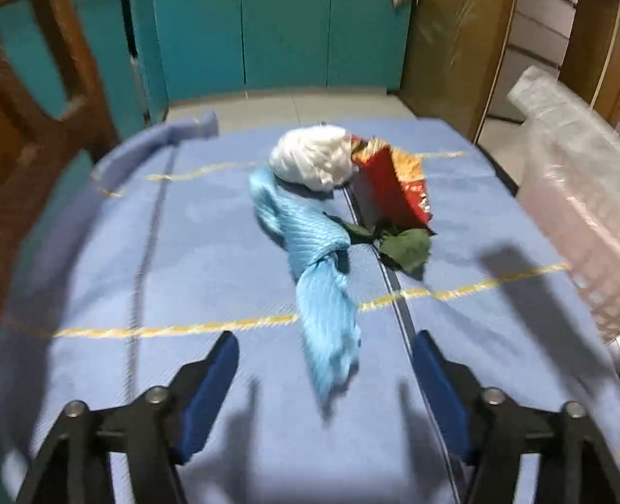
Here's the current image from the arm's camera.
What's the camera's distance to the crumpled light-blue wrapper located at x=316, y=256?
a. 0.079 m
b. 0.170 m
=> b
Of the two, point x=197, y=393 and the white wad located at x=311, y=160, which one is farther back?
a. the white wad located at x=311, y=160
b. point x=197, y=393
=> a
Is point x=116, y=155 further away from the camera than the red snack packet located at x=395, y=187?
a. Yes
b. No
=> a
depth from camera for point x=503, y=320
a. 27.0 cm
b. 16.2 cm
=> b
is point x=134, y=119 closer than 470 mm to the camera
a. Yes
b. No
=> b
